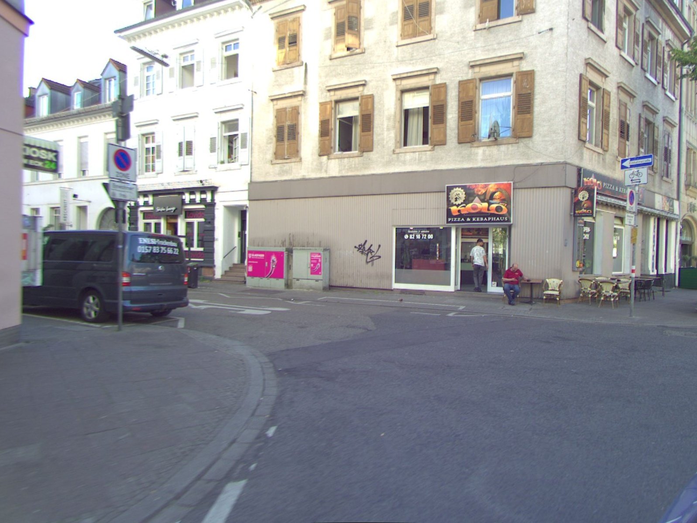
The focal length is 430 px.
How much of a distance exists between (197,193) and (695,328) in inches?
755

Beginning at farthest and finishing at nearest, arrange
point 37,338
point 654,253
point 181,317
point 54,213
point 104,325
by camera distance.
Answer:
point 54,213, point 654,253, point 181,317, point 104,325, point 37,338

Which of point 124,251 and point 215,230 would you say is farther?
point 215,230

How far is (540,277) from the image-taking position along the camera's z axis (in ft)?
43.8

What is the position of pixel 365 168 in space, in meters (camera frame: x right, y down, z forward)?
(0.64, -3.39, 16.37)

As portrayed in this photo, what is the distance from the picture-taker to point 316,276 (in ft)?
55.2

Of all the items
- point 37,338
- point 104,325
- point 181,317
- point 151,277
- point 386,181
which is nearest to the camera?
point 37,338

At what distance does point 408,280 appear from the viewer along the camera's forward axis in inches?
617

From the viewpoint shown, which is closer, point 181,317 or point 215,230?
point 181,317

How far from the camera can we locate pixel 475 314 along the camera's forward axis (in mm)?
11338

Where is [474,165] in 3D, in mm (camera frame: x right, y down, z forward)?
(4212, -3095, 14331)

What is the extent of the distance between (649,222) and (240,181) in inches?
719

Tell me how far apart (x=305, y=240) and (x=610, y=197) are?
11.3 meters

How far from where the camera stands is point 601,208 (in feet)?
49.7

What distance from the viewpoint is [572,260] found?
13.7 metres

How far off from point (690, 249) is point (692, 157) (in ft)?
17.4

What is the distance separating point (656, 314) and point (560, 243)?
3.44 m

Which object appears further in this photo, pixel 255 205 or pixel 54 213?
pixel 54 213

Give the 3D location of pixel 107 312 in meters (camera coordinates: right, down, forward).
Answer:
(-4.95, 1.00, 9.08)

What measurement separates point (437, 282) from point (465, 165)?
398 centimetres

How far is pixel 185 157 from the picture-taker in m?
21.1

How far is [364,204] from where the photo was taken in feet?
53.6

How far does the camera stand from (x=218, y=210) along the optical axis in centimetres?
2026
